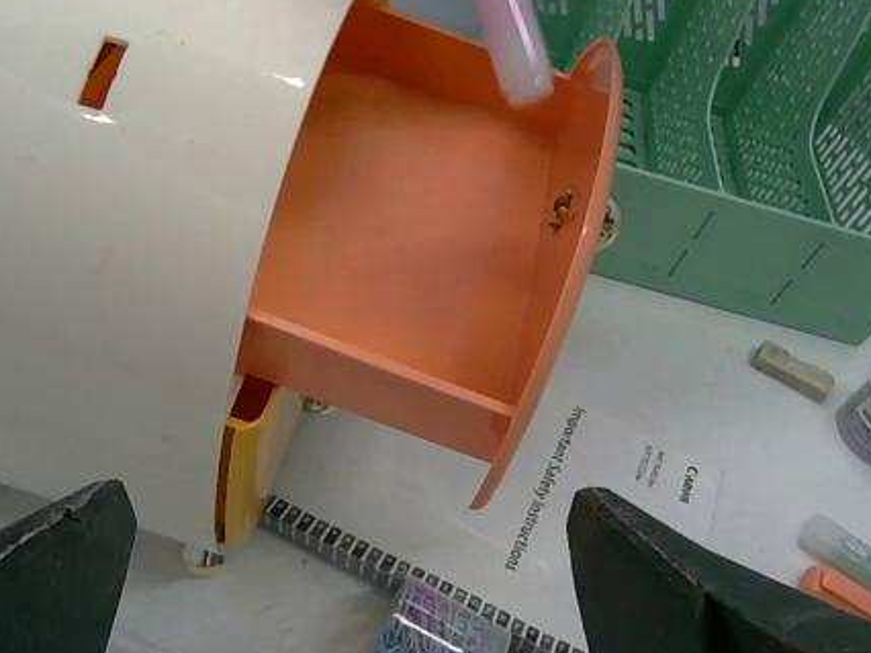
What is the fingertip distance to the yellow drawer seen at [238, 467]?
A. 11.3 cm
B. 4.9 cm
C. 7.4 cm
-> A
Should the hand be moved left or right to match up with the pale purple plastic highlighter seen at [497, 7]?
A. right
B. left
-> A
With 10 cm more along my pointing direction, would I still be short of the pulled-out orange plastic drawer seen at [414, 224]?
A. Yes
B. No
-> A
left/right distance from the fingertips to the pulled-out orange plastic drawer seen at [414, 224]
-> 1.9 cm to the right
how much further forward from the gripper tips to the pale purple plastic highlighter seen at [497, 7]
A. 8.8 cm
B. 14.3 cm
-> B
